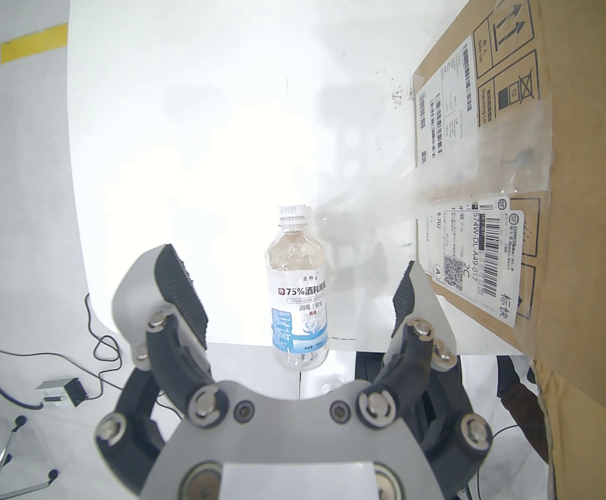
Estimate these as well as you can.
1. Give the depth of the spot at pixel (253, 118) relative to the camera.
25.6 cm.
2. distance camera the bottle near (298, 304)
23.0 cm.
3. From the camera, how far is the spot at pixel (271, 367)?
98.6 cm.
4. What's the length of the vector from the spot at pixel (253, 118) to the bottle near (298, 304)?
21.5 cm.
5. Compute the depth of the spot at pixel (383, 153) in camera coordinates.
25.5 cm.
